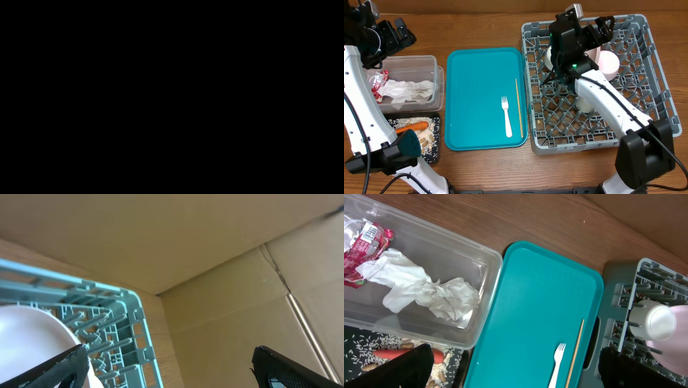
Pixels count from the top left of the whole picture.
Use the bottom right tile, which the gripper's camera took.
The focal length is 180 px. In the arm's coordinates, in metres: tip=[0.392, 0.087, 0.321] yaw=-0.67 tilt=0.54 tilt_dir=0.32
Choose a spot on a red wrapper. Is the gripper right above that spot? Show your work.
Red wrapper: pixel (366, 245)
Spot straight below the gripper: (472, 305)
Offset right in the picture ≈ -0.180 m
Offset up in the picture ≈ 0.106 m
Picture right, in the arm's axes = (cos(yaw), sin(yaw)) = (cos(-0.67), sin(-0.67)) = (0.784, -0.621)
Picture up, in the arm's axes = (-sin(yaw), cos(yaw)) = (0.621, 0.784)
Move = offset right × picture right + offset up × picture up = -0.180 × (0.784, -0.621) + 0.106 × (0.621, 0.784) = (-0.075, 0.195) m
New position = tip + move = (0.392, 0.087) + (-0.075, 0.195) = (0.317, 0.282) m
Length of the move = √((-0.075)² + 0.195²) = 0.209 m
Lined up (within 0.02 m)? 0.209 ≥ 0.02, so no
